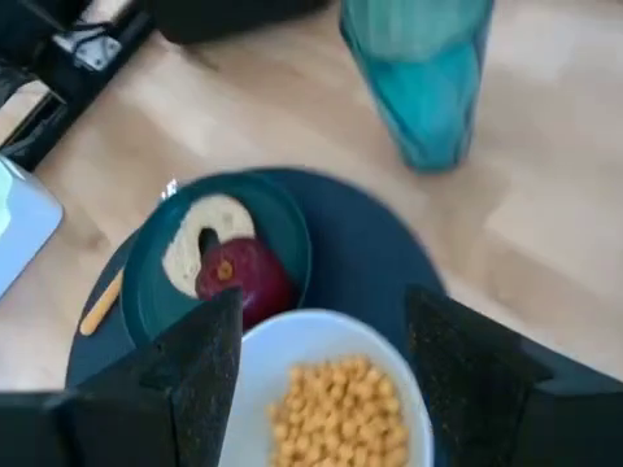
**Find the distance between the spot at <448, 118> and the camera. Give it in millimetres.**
304 millimetres

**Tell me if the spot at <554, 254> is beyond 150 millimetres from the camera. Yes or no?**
yes

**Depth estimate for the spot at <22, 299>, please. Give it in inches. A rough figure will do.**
20 inches

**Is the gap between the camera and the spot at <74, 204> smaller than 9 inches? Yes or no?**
no

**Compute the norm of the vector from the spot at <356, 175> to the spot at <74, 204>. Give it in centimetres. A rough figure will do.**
38 centimetres

